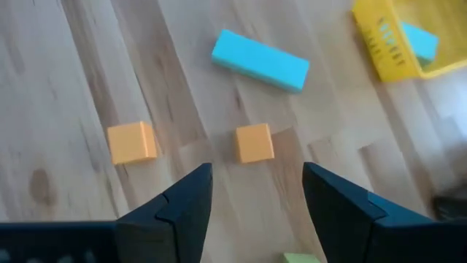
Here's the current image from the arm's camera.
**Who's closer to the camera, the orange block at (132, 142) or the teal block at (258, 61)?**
the orange block

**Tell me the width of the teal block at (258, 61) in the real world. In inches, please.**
~1.2 in

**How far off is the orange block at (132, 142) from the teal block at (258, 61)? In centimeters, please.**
~13.1 cm

